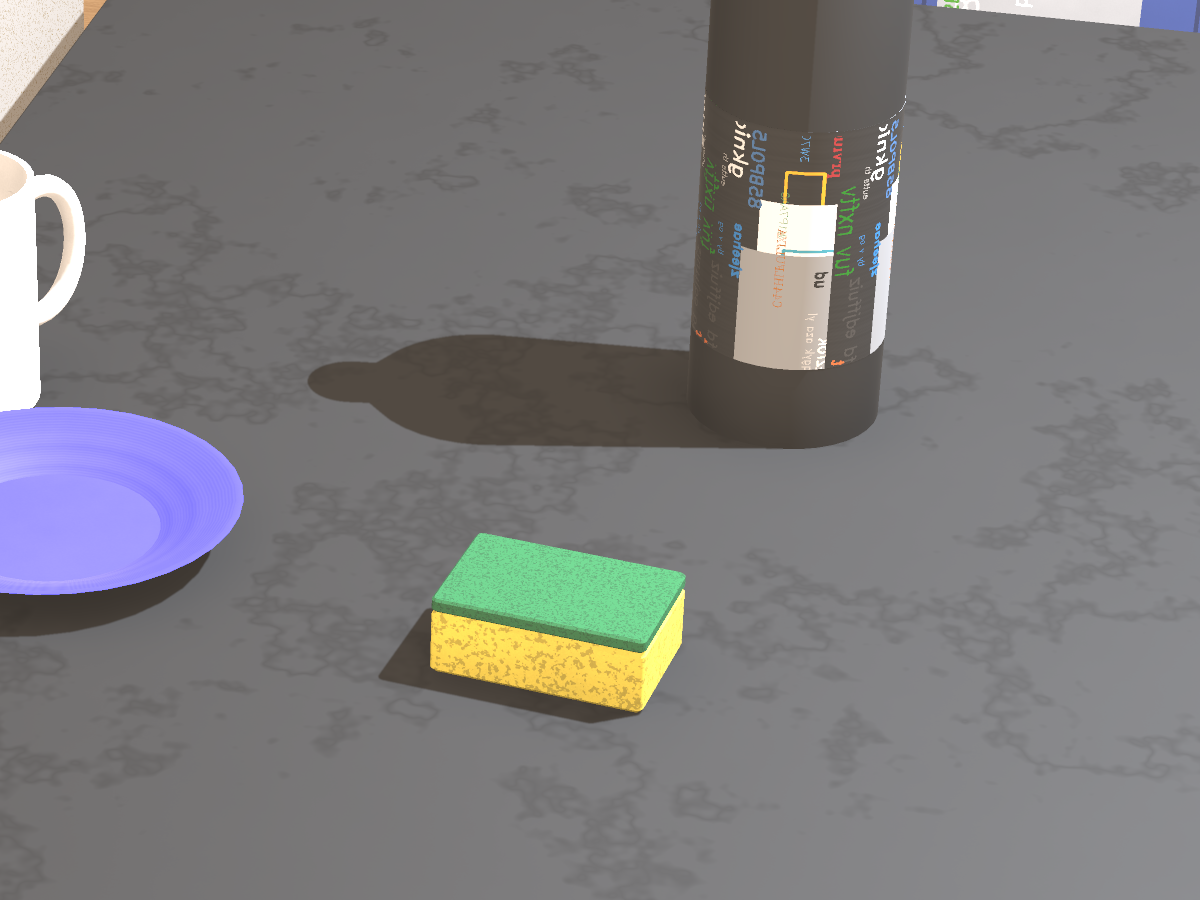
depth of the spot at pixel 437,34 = 2.13 metres
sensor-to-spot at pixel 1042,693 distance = 1.56 metres
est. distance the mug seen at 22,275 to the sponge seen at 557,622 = 0.33 metres
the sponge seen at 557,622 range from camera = 1.52 metres
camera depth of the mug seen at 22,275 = 1.70 metres
